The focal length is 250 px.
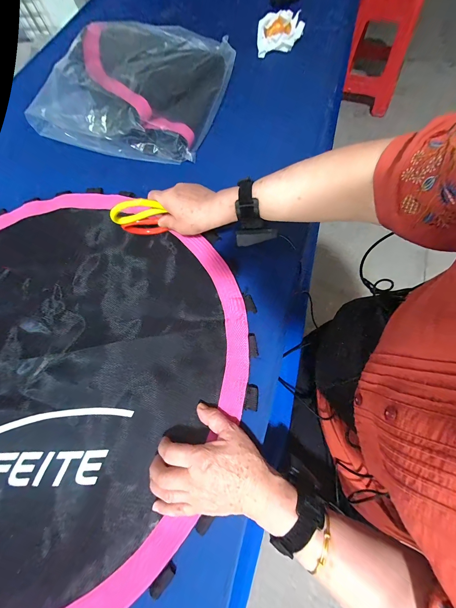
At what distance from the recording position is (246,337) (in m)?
0.40

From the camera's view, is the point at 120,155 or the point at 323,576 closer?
the point at 323,576

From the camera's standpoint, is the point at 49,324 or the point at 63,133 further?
the point at 63,133

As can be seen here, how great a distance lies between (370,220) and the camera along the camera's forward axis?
0.33 meters

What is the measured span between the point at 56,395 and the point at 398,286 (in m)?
1.26

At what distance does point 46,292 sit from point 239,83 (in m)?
0.74

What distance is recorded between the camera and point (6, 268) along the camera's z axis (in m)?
0.51

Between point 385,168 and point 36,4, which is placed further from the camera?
point 36,4

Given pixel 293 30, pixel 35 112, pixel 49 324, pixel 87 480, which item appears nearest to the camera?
pixel 87 480

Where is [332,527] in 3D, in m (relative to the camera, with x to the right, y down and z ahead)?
(0.120, 0.258, 0.287)

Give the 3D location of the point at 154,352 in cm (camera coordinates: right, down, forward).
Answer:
(-12.4, 8.2, 42.0)

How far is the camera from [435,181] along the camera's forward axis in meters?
0.23

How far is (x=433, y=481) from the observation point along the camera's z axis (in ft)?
0.58

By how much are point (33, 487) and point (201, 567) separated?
374 mm

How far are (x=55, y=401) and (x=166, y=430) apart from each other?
0.19 meters

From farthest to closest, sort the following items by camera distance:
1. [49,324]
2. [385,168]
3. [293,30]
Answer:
1. [293,30]
2. [49,324]
3. [385,168]

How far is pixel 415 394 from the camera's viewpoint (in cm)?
20.7

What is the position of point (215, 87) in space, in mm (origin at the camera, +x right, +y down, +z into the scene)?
(-32, -561, 645)

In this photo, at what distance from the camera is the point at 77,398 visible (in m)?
0.40

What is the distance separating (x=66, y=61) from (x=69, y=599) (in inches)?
37.63

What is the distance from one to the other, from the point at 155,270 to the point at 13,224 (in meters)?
0.36

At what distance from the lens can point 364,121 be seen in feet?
5.24

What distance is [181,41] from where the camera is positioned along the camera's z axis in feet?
2.04
